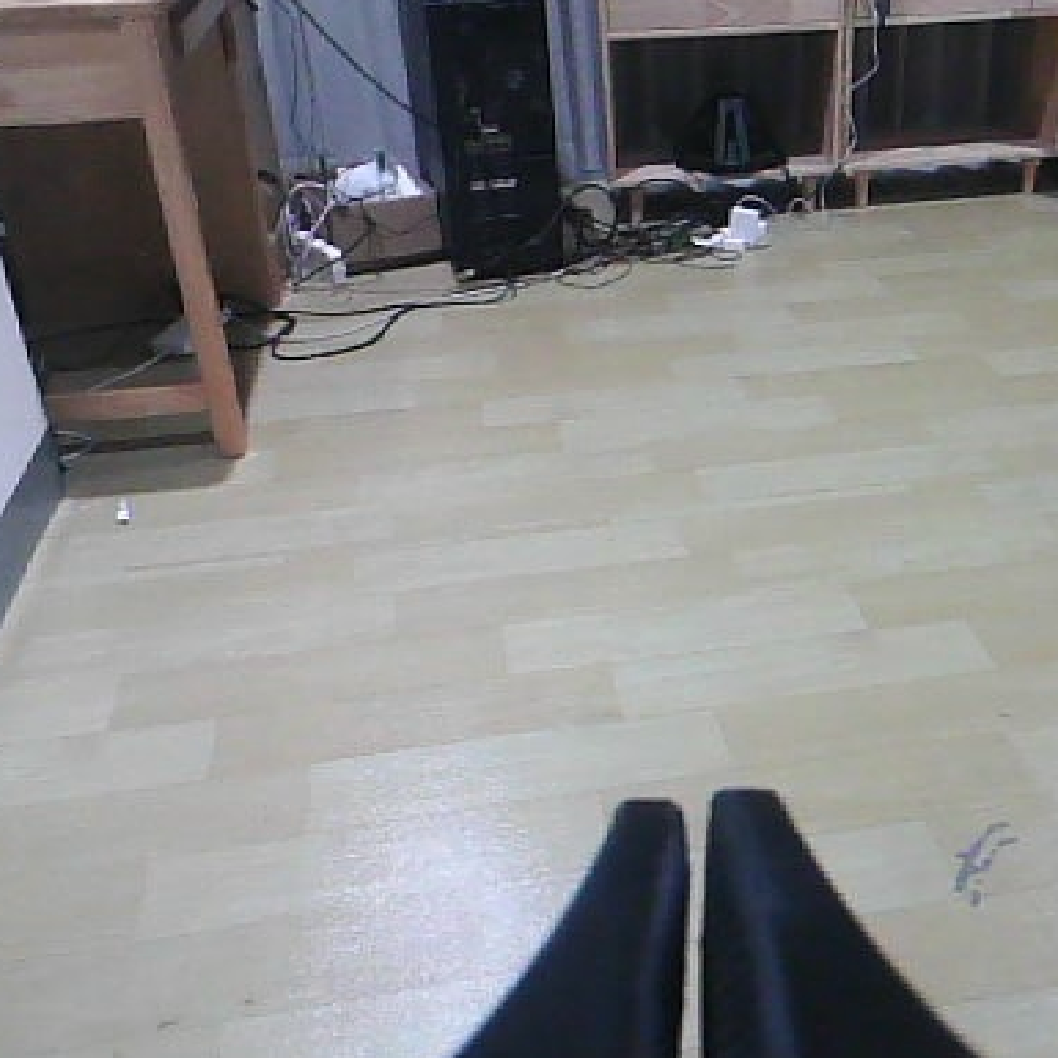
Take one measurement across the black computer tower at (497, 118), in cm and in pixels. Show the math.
Real size ~ 25.2 cm
Opposite edges: (438, 128), (555, 110)
Size in pixels = sqrt((555 - 438)**2 + (128 - 110)**2) = 118 px
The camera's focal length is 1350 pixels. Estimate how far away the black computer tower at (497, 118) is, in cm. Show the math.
Depth = focal length * real size / size in pixels = 1350 * 25.2 / 118 = 288.3 cm
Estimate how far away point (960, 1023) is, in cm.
122.1
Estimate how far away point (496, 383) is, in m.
2.561
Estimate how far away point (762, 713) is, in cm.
162.8
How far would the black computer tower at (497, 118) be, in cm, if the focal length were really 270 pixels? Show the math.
Depth = focal length * real size / size in pixels = 270 * 25.2 / 118 = 57.7 cm
